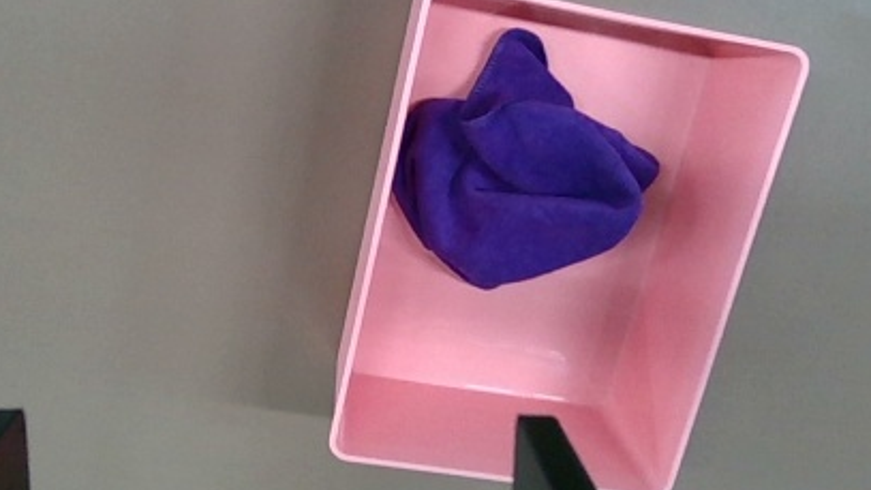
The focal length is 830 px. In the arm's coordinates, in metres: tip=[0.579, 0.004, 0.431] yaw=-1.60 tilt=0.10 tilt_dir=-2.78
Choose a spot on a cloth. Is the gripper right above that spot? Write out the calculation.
Cloth: at (512, 182)
Going straight down, the gripper lands at: (290, 88)
Gap right in the image ~ 0.152 m
Gap up in the image ~ -0.061 m
Image right, in the arm's axes = (cos(yaw), sin(yaw)) = (cos(-1.60), sin(-1.60)) = (-0.029, -1.000)
Image up, in the arm's axes = (-sin(yaw), cos(yaw)) = (1.000, -0.029)
Move = gap right * image right + gap up * image up = 0.152 * (-0.029, -1.000) + (-0.061) * (1.000, -0.029) = (-0.065, -0.150) m
Goal = tip + move = (0.579, 0.004) + (-0.065, -0.150) = (0.514, -0.146) m
Distance to move = sqrt((-0.065)**2 + (-0.150)**2) = 0.163 m
Lined up (within 0.02 m)? 0.163 >= 0.02, so no
